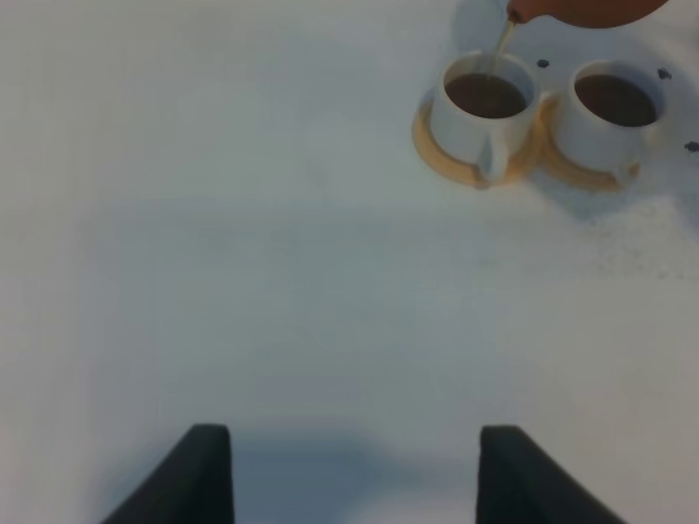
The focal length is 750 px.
> Which of the spot at (442, 138) and the spot at (30, 494) is at the front, depth-wise?
The spot at (30, 494).
> Estimate depth: the spot at (562, 410).
0.343 metres.
> Now find how far the spot at (11, 463) is from the spot at (191, 1).
0.306 metres.
> The spot at (562, 410) is how far from the spot at (617, 115)?
0.171 metres.
> Estimate the distance between the camera and the spot at (674, 164).
0.441 metres.
> Is the camera closer to the spot at (191, 1) than to the spot at (11, 463)?
No.
> From this vantage point, how far off is the spot at (617, 115)?
0.415 metres.
